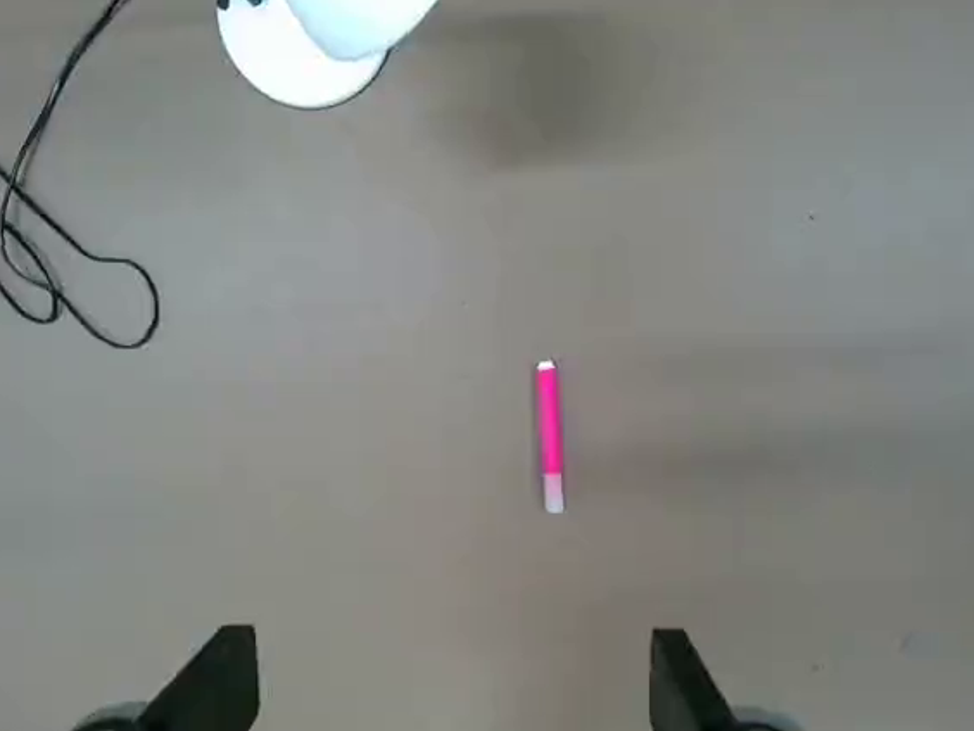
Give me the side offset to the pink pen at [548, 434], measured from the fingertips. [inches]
Right 1.9 inches.
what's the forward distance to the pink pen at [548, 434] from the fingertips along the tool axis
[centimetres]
43.1 centimetres.
